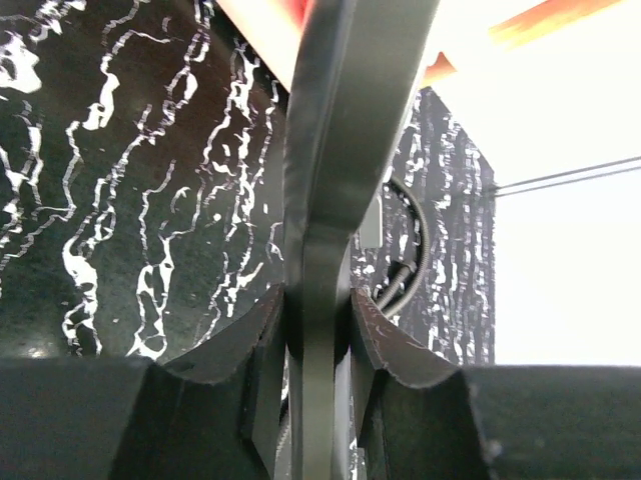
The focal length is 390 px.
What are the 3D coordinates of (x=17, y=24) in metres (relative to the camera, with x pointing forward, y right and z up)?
(0.262, -0.206, 0.148)

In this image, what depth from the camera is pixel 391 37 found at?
7.2 centimetres

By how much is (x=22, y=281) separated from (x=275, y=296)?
211 millimetres

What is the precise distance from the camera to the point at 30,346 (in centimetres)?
24.4

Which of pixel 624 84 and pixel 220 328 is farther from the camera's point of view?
pixel 624 84

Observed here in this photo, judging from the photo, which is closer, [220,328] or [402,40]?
[402,40]

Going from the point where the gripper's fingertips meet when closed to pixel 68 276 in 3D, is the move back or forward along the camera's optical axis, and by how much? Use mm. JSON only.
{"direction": "forward", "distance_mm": 115}

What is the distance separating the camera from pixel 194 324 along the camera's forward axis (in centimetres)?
32.9

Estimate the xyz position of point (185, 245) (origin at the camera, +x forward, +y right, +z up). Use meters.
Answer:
(0.331, -0.116, -0.002)

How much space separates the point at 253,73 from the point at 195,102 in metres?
0.089

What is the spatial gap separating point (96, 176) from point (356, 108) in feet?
0.885

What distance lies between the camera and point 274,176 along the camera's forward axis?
41.7cm

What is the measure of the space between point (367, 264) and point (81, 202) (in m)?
0.340

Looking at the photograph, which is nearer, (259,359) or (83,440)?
(83,440)

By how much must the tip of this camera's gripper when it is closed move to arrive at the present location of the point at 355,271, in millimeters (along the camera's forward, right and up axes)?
(348, 44, -16)

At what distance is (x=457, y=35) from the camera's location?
0.330 meters

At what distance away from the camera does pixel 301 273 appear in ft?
0.364

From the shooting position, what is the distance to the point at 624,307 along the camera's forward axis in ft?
2.443

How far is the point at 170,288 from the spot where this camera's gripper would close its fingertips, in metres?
0.208

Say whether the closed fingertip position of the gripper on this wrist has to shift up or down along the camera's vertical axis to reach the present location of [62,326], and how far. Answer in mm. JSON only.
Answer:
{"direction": "down", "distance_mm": 36}

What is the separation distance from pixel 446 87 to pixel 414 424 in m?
0.806

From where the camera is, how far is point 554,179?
0.925m

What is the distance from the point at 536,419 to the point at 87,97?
0.344 meters

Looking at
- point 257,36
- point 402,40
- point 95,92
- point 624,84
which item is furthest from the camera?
point 624,84

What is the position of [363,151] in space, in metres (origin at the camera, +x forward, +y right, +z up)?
(0.086, 0.009, 0.020)

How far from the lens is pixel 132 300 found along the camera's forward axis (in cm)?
29.4

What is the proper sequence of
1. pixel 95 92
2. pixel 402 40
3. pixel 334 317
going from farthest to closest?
pixel 95 92, pixel 334 317, pixel 402 40
